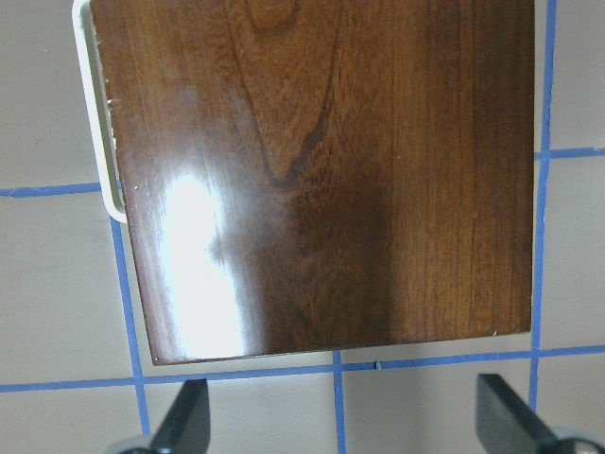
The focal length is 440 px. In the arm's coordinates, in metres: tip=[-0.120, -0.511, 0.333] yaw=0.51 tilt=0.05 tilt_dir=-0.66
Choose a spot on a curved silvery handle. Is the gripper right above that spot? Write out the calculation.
Curved silvery handle: at (89, 57)
Where the gripper would land: (321, 284)
Error right in the image: about -0.162 m
Error up in the image: about 0.158 m
Image right, in the arm's axes = (cos(yaw), sin(yaw)) = (cos(0.51), sin(0.51)) = (0.873, 0.488)
Image up, in the arm's axes = (-sin(yaw), cos(yaw)) = (-0.488, 0.873)
Move = error right * image right + error up * image up = -0.162 * (0.873, 0.488) + 0.158 * (-0.488, 0.873) = (-0.219, 0.059) m
New position = tip + move = (-0.120, -0.511) + (-0.219, 0.059) = (-0.339, -0.452) m
Length of the move = sqrt((-0.219)^2 + 0.059^2) = 0.227 m
Lined up (within 0.02 m)? 0.227 >= 0.02, so no
